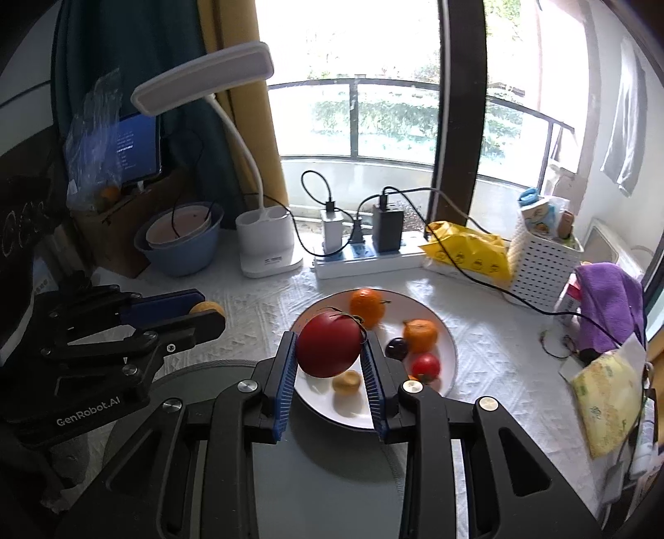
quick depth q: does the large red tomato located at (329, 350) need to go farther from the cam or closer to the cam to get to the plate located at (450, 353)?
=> farther
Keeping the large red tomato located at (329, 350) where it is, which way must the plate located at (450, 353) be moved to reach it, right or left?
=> left
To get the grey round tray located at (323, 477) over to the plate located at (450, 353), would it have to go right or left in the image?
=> right
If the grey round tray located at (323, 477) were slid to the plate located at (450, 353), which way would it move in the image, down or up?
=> up
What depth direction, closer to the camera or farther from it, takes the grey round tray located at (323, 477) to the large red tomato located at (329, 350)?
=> closer
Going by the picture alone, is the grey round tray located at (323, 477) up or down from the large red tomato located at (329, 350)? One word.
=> down
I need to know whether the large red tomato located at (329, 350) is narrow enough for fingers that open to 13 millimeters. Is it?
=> No
